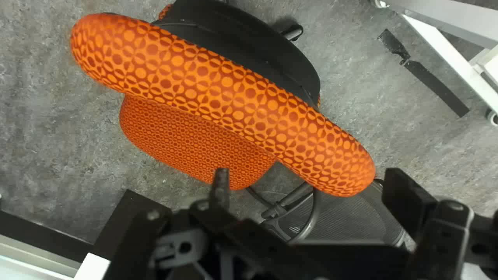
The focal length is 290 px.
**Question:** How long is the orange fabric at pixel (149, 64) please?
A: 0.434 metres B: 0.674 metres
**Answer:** A

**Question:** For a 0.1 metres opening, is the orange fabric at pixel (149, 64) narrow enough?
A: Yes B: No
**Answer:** A

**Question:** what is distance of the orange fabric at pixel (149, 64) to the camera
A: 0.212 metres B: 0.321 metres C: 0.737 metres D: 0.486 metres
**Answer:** B

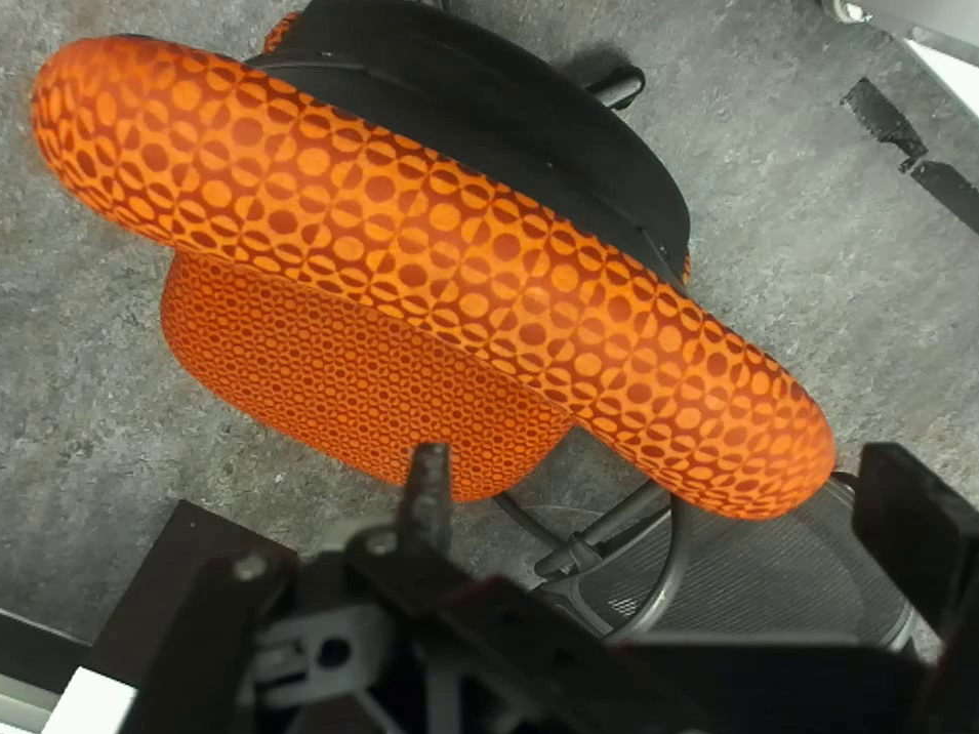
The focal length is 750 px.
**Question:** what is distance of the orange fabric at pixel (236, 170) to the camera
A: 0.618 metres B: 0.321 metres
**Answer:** B

